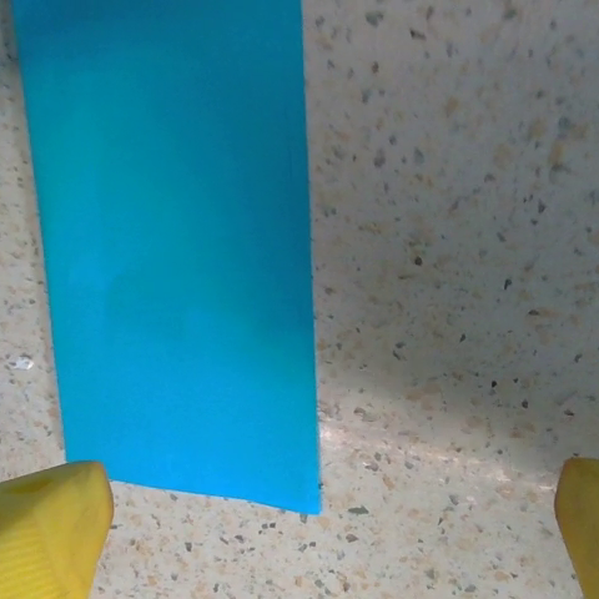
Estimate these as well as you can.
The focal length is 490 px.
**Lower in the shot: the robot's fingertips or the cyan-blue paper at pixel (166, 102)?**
In the shot, the robot's fingertips appear lower than the cyan-blue paper at pixel (166, 102).

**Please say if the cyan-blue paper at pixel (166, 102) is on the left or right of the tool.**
Pretty sure it's left.

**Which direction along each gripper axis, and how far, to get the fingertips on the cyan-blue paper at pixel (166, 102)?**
Move 0.049 m left, 0.062 m up and 0.089 m forward.

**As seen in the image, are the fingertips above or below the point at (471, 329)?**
The fingertips appear below the point at (471, 329) in the image.

